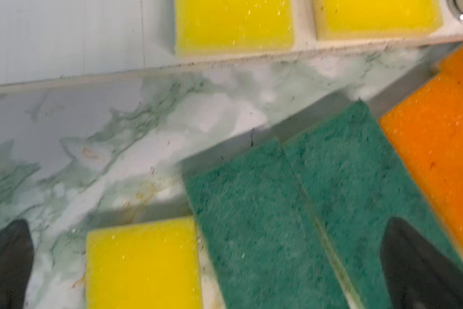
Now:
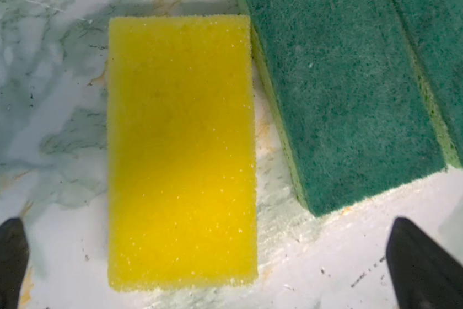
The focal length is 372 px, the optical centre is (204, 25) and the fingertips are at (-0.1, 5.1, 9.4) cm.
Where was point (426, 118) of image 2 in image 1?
[340, 291]
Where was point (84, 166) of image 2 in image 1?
out of view
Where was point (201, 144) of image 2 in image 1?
out of view
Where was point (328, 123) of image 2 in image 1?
[261, 306]
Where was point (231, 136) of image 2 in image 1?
out of view
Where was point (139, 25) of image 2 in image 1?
[108, 237]
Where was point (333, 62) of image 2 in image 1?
[261, 250]
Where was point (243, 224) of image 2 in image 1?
out of view
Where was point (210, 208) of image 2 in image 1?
out of view
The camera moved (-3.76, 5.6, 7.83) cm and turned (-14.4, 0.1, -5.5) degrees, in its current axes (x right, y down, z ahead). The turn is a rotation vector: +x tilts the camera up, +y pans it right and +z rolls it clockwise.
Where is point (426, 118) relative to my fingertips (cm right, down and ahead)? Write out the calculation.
In image 1: (340, 291)
Lens distortion: small
Corrected for the turn = (340, 291) rotated by (14.4, -0.1, 5.5) degrees = (303, 179)
Shift in x = 303 - 426 = -123 px
Pixels from centre = 303 - 204 = 99 px
Depth = (focal length × move right - pixels from centre × move ahead) / shift = (372 × (-3.76) - 99 × 7.83) / (-123) = (-1398.72 - 775.17) / (-123) = -2173.89 / (-123) = 17.7 cm
Right of the camera ≈ 10.5 cm
Down from the camera ≈ 4.2 cm
From the fingertips = (right, down, depth) - fingertips = (10.5, 4.2, 17.7) - (-0.1, 5.1, 9.4) = (10.6, -0.9, 8.3) cm
Between the fingers? no
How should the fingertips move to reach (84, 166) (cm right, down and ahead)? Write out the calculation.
In image 1: out of view, so can't triangulate
Depth by eye ≈ 18.7 cm
Right of the camera ≈ -6.1 cm
Down from the camera ≈ 6.7 cm
From the fingertips = (right, down, depth) - fingertips = (-6.1, 6.7, 18.7) - (-0.1, 5.1, 9.4) = (-6.0, 1.6, 9.3) cm
Between the fingers? no
